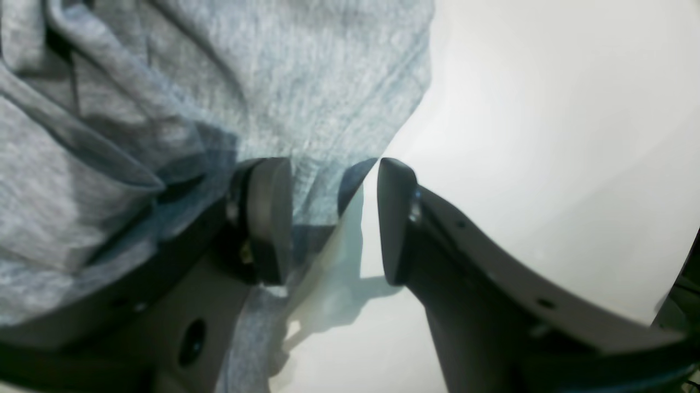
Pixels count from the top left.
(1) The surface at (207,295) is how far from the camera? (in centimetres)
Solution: 7.1 centimetres
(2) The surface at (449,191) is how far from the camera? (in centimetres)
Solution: 16.1 centimetres
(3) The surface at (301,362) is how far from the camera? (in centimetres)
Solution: 16.2 centimetres
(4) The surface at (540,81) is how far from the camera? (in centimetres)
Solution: 15.6 centimetres
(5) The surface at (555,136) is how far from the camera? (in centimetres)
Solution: 17.3 centimetres
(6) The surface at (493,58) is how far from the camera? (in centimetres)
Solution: 14.3 centimetres
